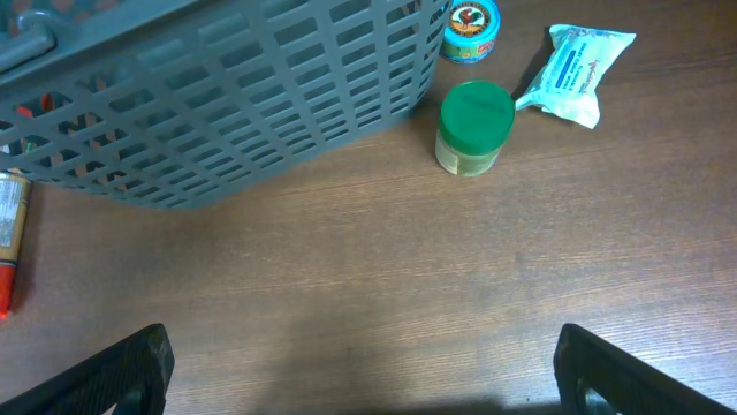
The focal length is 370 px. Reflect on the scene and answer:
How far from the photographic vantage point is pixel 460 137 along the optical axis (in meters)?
0.34

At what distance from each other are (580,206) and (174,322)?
1.466ft

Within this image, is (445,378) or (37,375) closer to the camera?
(445,378)

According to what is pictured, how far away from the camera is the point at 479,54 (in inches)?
17.27

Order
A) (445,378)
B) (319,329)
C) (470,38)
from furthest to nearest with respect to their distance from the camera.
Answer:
1. (470,38)
2. (319,329)
3. (445,378)

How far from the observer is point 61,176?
27.0 centimetres

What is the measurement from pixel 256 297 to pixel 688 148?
48.3 cm

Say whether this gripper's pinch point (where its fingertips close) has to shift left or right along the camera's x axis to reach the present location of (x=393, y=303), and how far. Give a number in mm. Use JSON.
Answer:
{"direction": "right", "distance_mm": 29}

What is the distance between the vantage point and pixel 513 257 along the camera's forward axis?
378mm

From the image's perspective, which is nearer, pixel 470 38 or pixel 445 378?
pixel 445 378

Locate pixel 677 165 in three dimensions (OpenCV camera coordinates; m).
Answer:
(0.326, -0.042, 0.385)

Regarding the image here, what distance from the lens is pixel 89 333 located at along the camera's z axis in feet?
1.34

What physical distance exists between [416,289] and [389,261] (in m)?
0.04

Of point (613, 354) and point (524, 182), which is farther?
point (524, 182)

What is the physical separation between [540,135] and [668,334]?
22.6cm

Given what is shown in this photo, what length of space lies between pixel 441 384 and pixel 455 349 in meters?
0.03

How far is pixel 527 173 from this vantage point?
402mm

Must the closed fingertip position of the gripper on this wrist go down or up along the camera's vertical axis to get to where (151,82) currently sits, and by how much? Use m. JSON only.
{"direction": "up", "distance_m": 0.104}

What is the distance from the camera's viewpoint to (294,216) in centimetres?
41.9

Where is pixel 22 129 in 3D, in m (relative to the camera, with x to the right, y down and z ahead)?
(-0.193, -0.043, 0.209)

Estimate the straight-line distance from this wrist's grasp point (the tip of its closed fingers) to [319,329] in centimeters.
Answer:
30.4

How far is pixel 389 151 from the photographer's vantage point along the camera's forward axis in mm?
428

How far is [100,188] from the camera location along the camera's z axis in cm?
30.6

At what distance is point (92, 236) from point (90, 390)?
463 millimetres

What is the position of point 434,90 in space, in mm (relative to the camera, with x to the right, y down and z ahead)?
(83, -137, 444)

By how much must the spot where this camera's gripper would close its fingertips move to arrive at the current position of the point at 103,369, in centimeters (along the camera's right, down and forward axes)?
(-5.0, -0.4, -2.4)

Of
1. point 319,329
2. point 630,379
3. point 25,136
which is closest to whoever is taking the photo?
point 630,379
